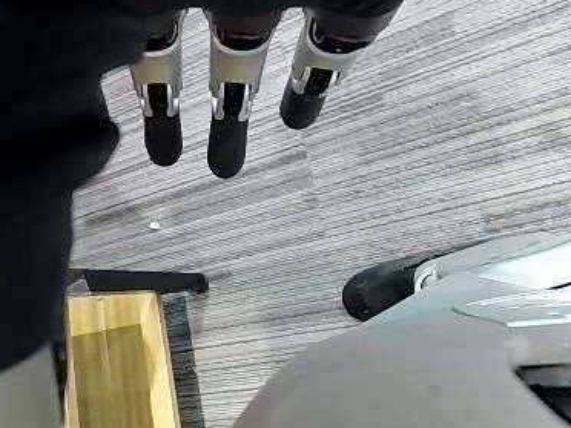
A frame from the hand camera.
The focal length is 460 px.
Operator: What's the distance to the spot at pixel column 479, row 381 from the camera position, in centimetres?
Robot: 8 cm
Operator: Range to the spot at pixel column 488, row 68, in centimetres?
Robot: 57 cm
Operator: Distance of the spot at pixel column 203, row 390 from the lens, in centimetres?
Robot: 63 cm
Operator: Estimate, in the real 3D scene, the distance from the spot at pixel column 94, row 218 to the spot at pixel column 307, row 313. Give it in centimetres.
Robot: 37 cm
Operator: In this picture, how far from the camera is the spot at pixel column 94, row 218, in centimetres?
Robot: 72 cm
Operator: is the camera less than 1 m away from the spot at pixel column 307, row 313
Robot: Yes
